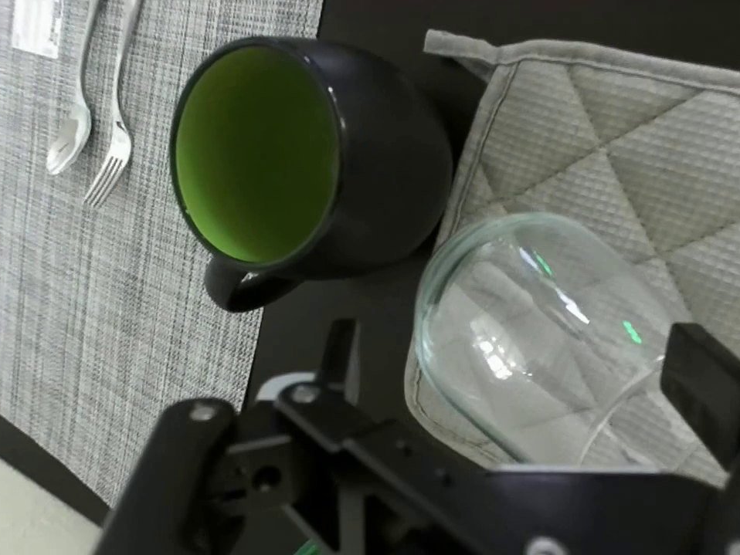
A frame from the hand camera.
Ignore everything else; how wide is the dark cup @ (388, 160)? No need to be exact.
~11 cm

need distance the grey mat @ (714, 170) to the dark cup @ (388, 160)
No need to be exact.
~13 cm

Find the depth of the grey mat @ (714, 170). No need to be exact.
~23 cm

